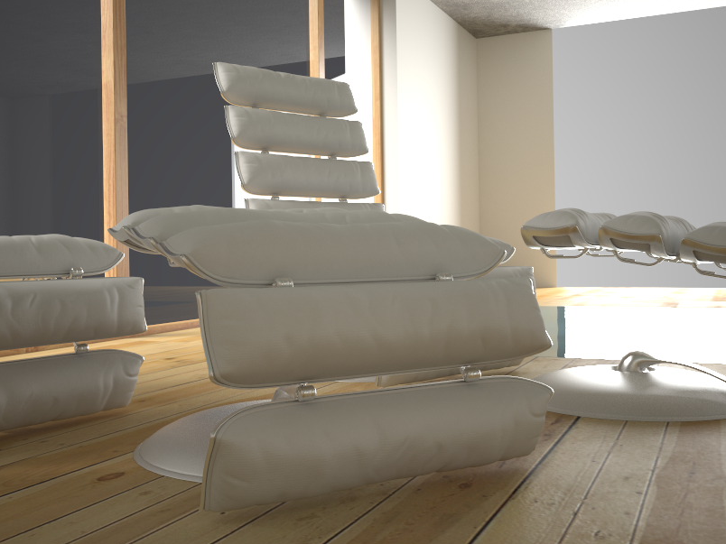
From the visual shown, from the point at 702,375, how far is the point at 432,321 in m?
0.98

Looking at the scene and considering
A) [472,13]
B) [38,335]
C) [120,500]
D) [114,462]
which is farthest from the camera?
[472,13]

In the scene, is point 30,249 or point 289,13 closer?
point 30,249

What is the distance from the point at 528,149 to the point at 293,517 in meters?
6.96

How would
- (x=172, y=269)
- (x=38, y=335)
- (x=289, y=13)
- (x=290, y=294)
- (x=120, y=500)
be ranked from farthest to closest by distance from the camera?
(x=289, y=13) > (x=172, y=269) > (x=38, y=335) > (x=120, y=500) > (x=290, y=294)

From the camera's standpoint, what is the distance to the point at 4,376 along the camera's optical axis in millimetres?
1503

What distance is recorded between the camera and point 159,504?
112 cm

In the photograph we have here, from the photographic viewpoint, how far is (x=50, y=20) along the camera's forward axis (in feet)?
10.1

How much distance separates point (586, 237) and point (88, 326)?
1.04 m

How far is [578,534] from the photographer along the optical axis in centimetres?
98

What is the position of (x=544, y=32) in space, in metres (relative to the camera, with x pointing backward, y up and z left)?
(-7.55, 2.28, -1.72)

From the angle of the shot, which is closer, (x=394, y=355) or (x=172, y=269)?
(x=394, y=355)

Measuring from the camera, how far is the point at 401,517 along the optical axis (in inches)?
41.3

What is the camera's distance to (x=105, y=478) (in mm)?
1253

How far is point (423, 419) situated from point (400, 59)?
518cm

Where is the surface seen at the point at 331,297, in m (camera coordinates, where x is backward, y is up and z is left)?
(-1.08, -0.03, 0.04)

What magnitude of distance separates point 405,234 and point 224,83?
1.45 metres

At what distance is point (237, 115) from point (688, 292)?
485 cm

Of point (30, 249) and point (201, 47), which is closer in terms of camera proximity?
point (30, 249)

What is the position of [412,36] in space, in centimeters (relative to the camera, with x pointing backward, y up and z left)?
(-622, 185, -39)

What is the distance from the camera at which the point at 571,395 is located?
173 centimetres

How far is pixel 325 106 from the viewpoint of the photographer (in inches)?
109

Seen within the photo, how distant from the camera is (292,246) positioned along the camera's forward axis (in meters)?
1.17
